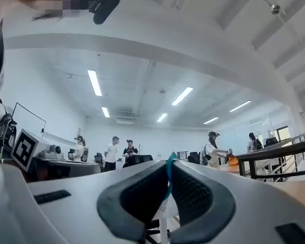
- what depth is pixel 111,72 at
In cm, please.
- Approximately 330.5 cm
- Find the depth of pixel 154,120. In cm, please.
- Approximately 688.0 cm
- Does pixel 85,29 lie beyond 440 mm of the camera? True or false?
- True
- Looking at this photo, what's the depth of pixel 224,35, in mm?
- Approximately 1697 mm
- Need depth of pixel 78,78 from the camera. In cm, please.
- Approximately 350.4 cm
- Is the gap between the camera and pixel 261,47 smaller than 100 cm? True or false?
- False
